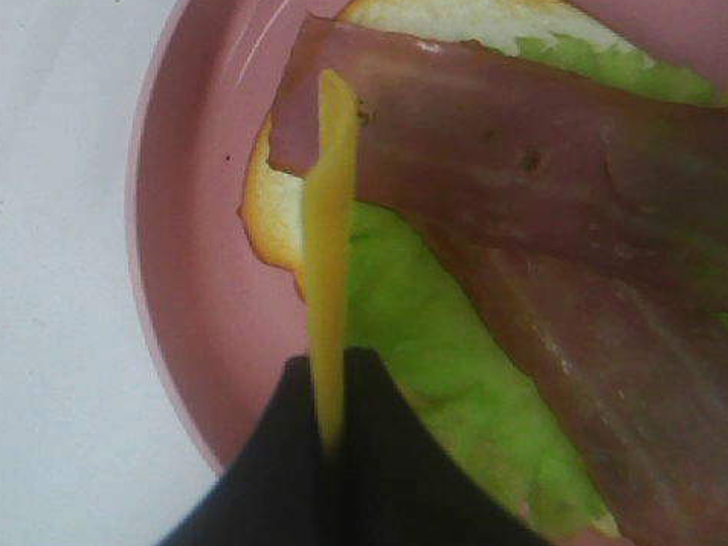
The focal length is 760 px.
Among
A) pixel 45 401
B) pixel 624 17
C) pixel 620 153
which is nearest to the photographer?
pixel 620 153

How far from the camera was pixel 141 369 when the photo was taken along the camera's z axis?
0.227 meters

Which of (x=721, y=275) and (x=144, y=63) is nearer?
(x=721, y=275)

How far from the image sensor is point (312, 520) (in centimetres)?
7.7

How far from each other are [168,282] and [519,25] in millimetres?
111

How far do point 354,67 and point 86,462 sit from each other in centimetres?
14.3

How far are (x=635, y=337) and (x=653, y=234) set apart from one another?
0.081 feet

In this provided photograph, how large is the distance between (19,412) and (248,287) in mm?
83

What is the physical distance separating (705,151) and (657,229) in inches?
0.79

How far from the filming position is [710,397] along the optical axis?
0.600 ft

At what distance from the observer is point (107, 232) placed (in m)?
0.224

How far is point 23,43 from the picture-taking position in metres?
0.220

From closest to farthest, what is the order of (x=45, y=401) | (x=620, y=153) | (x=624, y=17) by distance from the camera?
(x=620, y=153) < (x=624, y=17) < (x=45, y=401)

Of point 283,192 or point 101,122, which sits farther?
point 101,122

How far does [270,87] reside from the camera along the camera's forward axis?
207 millimetres

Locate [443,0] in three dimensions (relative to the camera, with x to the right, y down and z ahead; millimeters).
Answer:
(20, -69, 190)

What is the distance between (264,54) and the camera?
0.206 metres

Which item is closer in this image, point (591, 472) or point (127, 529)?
point (591, 472)

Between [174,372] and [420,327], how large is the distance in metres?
0.063

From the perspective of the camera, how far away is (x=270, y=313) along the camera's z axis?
8.56 inches

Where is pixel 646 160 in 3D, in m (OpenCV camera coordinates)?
(0.064, -0.026, 0.177)

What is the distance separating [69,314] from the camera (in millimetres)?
227

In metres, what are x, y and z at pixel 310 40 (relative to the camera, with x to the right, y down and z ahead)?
(-0.013, -0.058, 0.187)
